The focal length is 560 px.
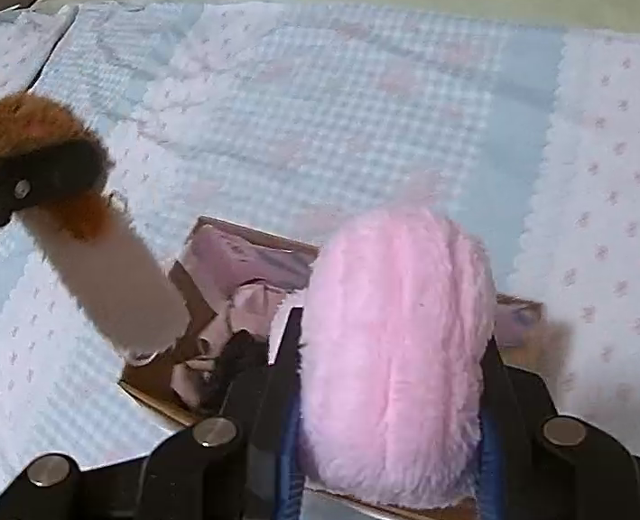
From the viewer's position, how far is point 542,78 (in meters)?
0.551

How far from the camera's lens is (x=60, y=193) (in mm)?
185

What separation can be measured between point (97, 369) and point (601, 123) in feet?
1.940

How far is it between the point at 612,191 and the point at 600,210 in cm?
2.4

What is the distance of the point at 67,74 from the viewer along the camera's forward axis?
91.6cm

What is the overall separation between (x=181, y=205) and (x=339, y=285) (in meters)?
0.564

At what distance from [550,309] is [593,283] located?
0.147 ft

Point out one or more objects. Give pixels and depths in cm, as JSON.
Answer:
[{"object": "cardboard box", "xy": [202, 282], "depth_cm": 50.7}, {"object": "pink plush", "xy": [396, 355], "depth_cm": 9.5}]

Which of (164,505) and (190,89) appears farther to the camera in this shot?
(190,89)

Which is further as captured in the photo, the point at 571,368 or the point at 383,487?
the point at 571,368

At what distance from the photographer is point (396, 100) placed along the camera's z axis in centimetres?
60.8

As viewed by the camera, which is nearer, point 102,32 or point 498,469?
point 498,469

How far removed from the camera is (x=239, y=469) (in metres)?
0.081

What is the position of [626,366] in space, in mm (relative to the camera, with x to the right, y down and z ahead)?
(242, 93, 392)

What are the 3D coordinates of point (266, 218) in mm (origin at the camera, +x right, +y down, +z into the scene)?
(-57, -44, 588)

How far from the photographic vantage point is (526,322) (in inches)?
14.62

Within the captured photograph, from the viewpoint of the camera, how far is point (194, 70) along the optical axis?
77.1 centimetres

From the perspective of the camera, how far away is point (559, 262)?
1.490ft
